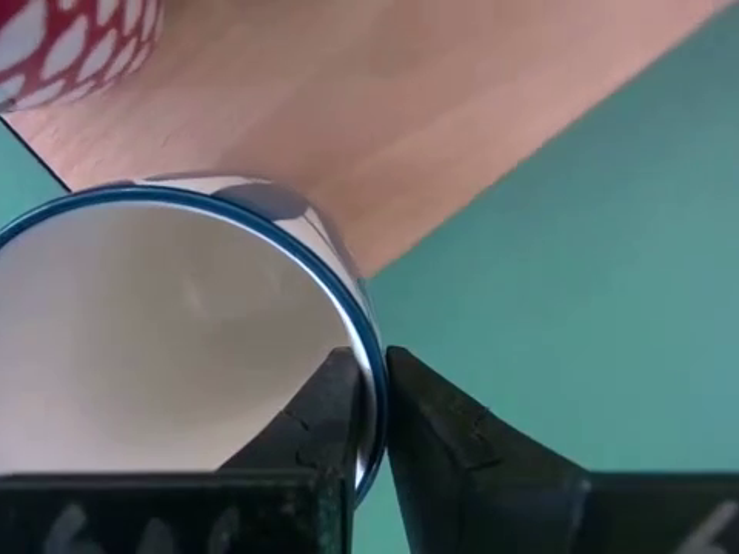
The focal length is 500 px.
Query: Estimate, in the real 3D scene, the distance from the red-and-white patterned mug at column 11, row 56 to the wooden board at column 445, row 106. (Unit: centimetres) Answer in JSON.
Result: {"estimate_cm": 12.6}
Query: Depth reading at the blue-rimmed white mug at column 136, row 347? (Unit: centimetres) Answer in JSON.
Result: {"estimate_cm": 13.2}
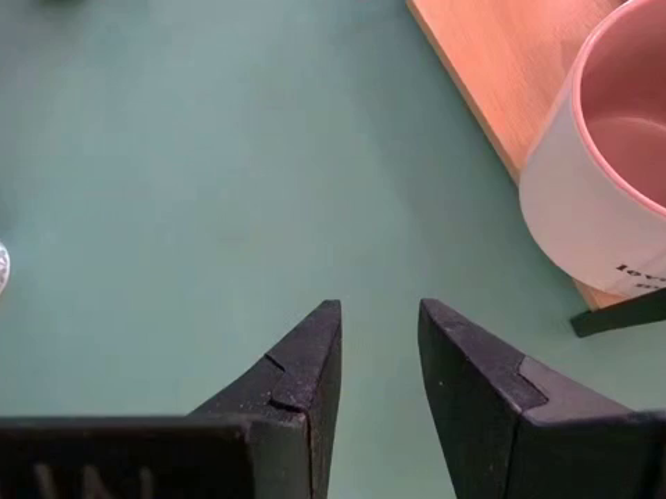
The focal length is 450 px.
Query: Estimate, in the real 3D scene, the distance from point column 27, row 347 to point column 267, row 401. (Unit: centimetres) Answer in JSON.
Result: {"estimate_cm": 34.1}
Query: Depth reading at point column 491, row 234? (Unit: centimetres) Answer in JSON.
Result: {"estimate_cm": 28.3}
